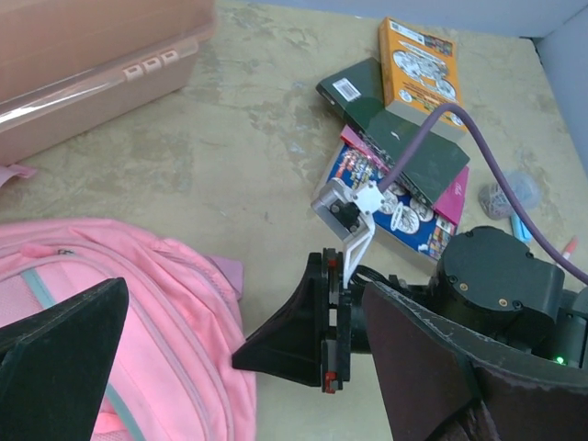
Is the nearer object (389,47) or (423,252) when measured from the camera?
(423,252)

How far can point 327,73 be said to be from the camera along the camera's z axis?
592mm

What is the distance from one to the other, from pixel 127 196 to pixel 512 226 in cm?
56.1

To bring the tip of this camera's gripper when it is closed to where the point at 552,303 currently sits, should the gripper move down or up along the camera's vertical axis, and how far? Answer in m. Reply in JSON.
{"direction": "down", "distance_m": 0.023}

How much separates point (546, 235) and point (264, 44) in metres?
0.535

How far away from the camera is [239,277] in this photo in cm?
44.1

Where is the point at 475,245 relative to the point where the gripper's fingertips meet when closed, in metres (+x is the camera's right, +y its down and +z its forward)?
(0.132, -0.009, 0.110)

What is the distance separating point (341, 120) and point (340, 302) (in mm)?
348

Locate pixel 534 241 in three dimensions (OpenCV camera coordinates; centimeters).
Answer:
(37.7, 3.3, 65.1)

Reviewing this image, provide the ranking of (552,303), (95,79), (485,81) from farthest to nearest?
1. (485,81)
2. (95,79)
3. (552,303)

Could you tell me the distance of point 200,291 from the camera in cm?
35.7

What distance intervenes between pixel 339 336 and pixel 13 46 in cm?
30.9

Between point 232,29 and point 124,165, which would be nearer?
point 124,165

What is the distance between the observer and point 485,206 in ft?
2.050

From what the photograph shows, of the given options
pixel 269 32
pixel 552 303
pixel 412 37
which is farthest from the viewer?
pixel 412 37

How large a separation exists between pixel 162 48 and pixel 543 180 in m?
0.652

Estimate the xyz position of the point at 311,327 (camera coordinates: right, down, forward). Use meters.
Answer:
(0.014, 0.085, 0.316)

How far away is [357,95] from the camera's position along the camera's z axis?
0.547 m

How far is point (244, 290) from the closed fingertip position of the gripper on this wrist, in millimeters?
305

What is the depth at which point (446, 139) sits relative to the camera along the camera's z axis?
1.963 ft

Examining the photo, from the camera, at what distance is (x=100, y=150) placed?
0.428m

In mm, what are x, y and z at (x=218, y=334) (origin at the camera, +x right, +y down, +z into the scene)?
(-68, 102, 348)

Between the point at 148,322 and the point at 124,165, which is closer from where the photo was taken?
the point at 148,322

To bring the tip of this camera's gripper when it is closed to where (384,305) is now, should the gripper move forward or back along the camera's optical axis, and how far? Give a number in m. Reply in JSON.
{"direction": "back", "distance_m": 0.021}

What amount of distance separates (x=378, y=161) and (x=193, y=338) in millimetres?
325

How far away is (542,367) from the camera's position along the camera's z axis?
0.076m

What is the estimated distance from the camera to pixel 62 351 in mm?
95
